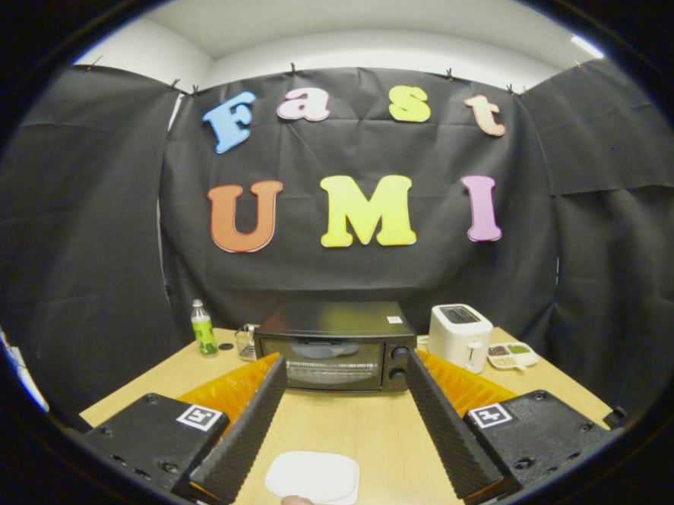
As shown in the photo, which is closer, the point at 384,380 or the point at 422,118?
the point at 384,380

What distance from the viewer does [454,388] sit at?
0.09m

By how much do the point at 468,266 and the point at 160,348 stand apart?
1.34 meters

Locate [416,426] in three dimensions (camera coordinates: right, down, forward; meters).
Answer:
(0.147, 0.374, 0.339)

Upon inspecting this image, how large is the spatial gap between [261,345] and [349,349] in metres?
0.18

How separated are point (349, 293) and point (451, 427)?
0.82 m

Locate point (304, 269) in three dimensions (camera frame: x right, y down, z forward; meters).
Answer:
(-0.119, 0.072, 0.894)

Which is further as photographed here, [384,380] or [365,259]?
[365,259]

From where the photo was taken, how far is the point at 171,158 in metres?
0.89

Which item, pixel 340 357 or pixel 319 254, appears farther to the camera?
pixel 319 254

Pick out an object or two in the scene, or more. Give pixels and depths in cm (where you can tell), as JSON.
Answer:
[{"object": "green-labelled bottle", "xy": [203, 329], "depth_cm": 63.1}, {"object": "white rounded plate", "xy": [313, 477]}, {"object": "wooden table", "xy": [371, 437], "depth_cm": 32.5}, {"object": "black toaster oven", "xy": [336, 345], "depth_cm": 44.8}, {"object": "white pop-up toaster", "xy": [459, 335], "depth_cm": 48.3}, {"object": "small divided dish", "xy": [512, 355], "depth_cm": 51.1}]

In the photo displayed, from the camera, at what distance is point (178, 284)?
0.94 metres

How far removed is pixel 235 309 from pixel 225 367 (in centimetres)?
36.0

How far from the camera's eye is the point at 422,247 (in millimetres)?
866

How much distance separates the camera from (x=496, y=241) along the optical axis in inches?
33.25

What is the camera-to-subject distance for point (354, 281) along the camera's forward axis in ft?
2.88

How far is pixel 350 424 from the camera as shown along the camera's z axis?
37.0 cm

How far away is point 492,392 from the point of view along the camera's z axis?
0.249 ft
